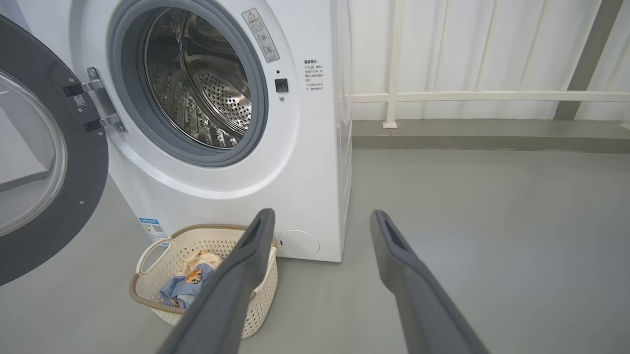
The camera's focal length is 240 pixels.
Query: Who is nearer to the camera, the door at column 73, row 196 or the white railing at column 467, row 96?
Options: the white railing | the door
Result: the door
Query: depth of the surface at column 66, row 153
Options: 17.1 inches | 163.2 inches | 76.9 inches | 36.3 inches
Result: 17.1 inches
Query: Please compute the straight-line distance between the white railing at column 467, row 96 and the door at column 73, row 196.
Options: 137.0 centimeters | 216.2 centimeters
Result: 137.0 centimeters
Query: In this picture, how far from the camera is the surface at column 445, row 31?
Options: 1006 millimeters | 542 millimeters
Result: 1006 millimeters
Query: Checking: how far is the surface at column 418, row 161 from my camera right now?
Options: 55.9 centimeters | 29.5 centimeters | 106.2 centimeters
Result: 106.2 centimeters
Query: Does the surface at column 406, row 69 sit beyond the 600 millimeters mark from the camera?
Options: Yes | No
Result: Yes
